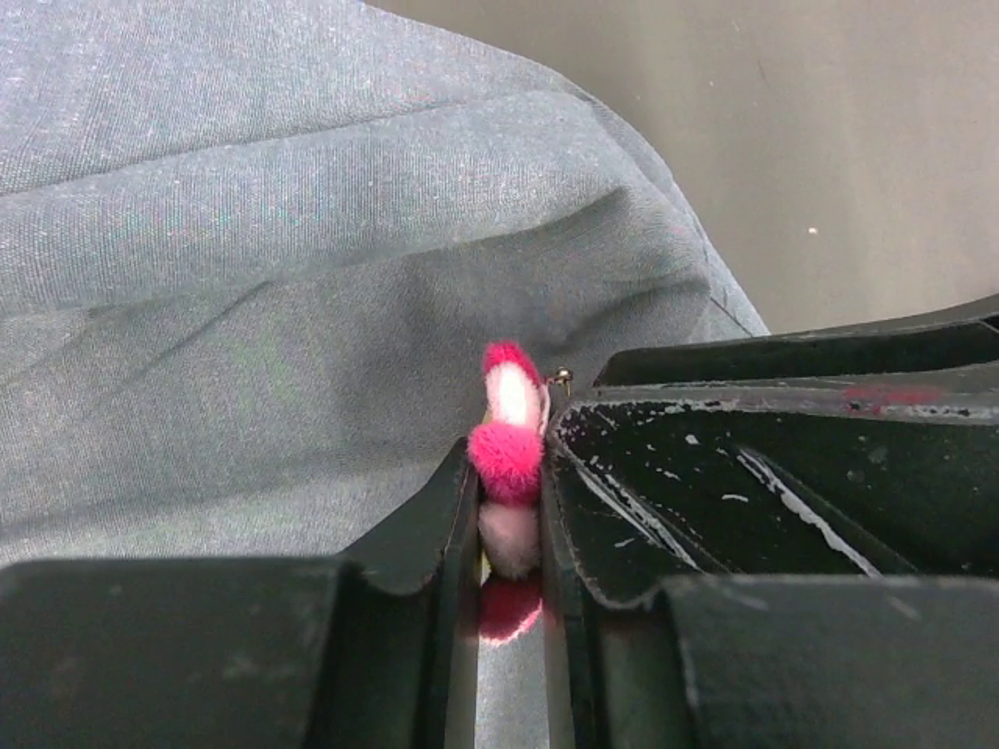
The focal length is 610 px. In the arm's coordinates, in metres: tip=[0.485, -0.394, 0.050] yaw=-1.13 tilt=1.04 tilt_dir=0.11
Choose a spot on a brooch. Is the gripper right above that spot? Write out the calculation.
Brooch: at (508, 450)
Spot straight below the gripper: (511, 453)
Error right in the picture ~ -0.016 m
Error up in the picture ~ 0.002 m
Picture right, in the arm's axes = (cos(yaw), sin(yaw)) = (cos(-1.13), sin(-1.13)) = (0.427, -0.904)
Picture up, in the arm's axes = (-sin(yaw), cos(yaw)) = (0.904, 0.427)
Move = error right * picture right + error up * picture up = -0.016 * (0.427, -0.904) + 0.002 * (0.904, 0.427) = (-0.005, 0.015) m
Target = tip + move = (0.485, -0.394) + (-0.005, 0.015) = (0.480, -0.379) m
Distance to move = sqrt((-0.005)**2 + 0.015**2) = 0.016 m
Lined up (within 0.02 m)? 0.016 < 0.02, so yes
